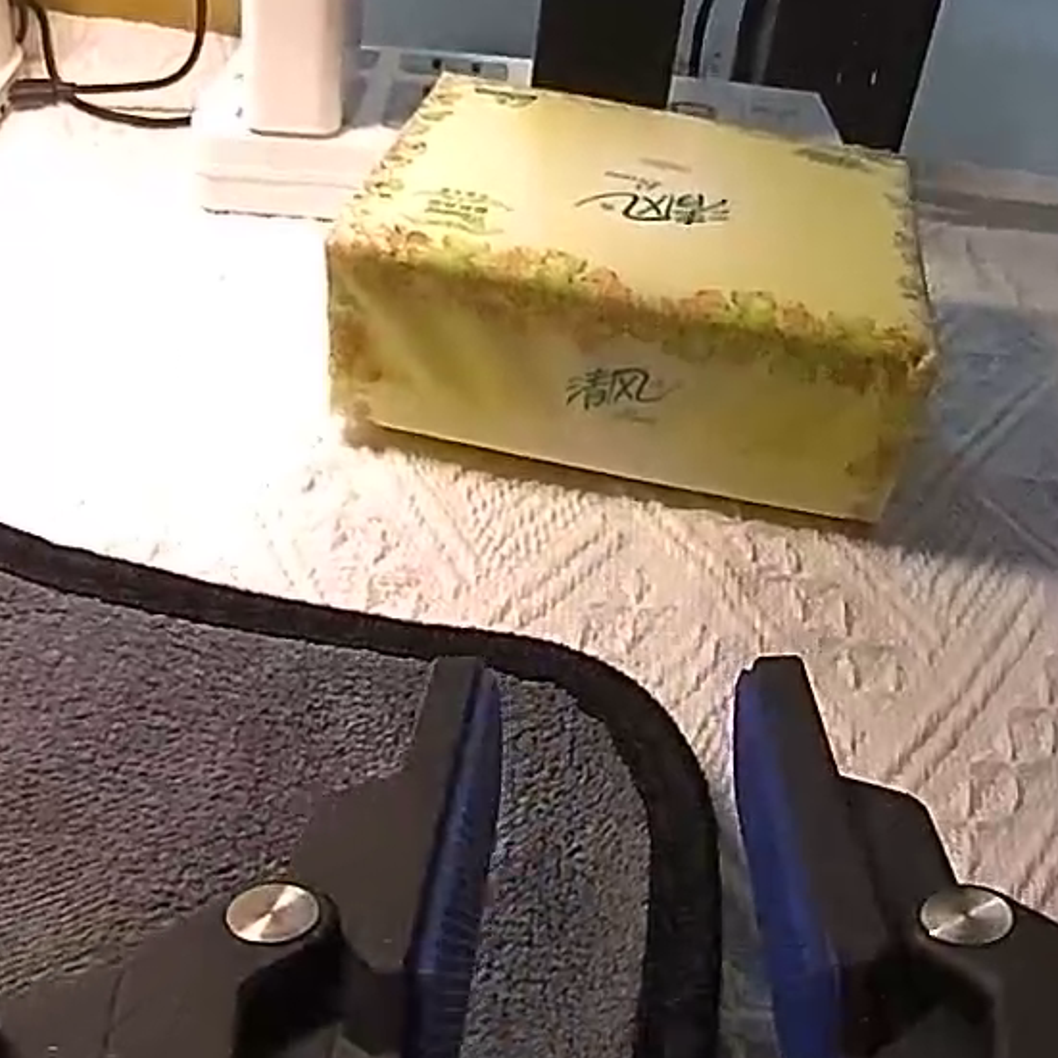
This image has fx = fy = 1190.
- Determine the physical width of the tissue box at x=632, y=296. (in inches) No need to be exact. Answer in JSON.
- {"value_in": 5}
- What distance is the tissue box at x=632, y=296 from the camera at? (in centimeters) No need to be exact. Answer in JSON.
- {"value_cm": 22}
